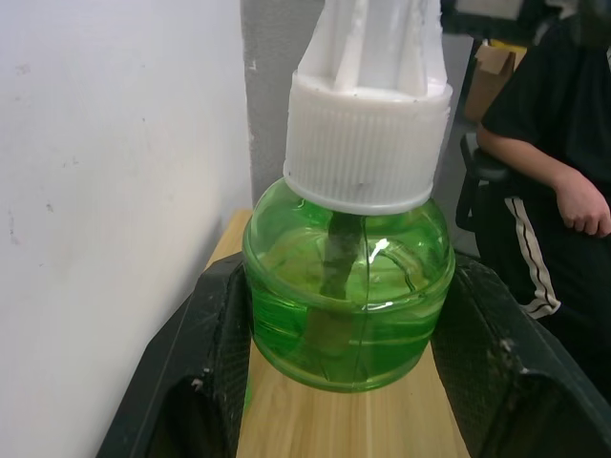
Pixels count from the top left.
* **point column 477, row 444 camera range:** 6.6 cm.
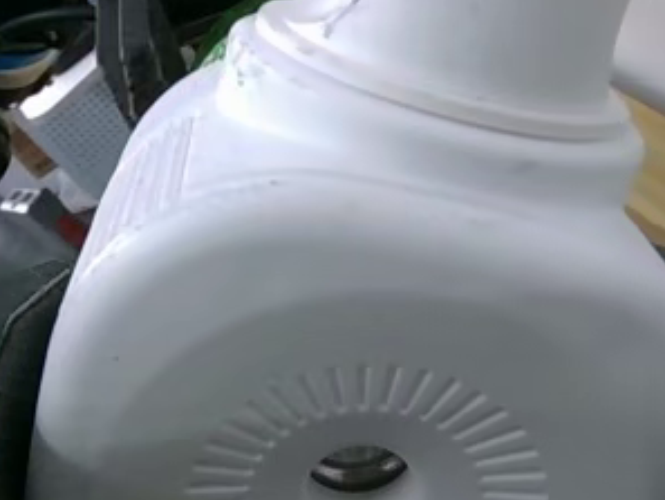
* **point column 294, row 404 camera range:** 6.9 cm.
